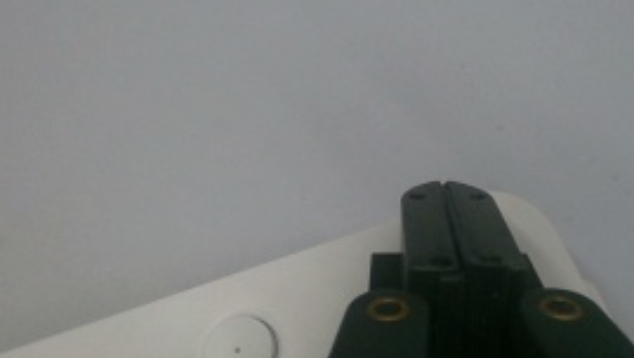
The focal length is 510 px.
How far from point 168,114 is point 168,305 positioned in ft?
0.250

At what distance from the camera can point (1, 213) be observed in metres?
0.162

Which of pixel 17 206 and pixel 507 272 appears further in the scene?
pixel 17 206

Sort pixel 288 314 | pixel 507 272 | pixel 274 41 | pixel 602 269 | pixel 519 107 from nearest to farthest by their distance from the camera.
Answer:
pixel 507 272, pixel 288 314, pixel 602 269, pixel 519 107, pixel 274 41

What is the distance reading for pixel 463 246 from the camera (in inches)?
2.91

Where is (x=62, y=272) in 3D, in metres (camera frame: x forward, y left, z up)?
(0.152, 0.070, -0.026)

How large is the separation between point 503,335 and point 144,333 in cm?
7.5

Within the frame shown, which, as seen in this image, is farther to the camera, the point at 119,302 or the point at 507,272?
the point at 119,302

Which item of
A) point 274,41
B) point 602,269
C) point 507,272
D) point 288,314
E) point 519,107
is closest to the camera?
point 507,272

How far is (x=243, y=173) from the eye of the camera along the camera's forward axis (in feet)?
0.520

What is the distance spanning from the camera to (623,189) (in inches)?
5.59

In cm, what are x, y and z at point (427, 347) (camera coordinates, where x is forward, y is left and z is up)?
(6.0, -1.3, -2.0)

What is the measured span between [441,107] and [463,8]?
0.138ft

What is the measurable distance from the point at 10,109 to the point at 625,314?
195 millimetres

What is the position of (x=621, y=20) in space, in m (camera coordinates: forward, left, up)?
(0.167, -0.106, 0.056)

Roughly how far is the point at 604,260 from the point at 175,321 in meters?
0.113

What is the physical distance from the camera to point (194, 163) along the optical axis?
0.162m

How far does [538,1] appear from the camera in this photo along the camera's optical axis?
0.174 metres

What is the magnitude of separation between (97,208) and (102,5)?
0.078 meters

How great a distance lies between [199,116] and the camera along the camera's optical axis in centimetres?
16.9

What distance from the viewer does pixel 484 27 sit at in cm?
17.2

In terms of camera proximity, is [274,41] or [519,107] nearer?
[519,107]

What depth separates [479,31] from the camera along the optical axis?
0.171 meters
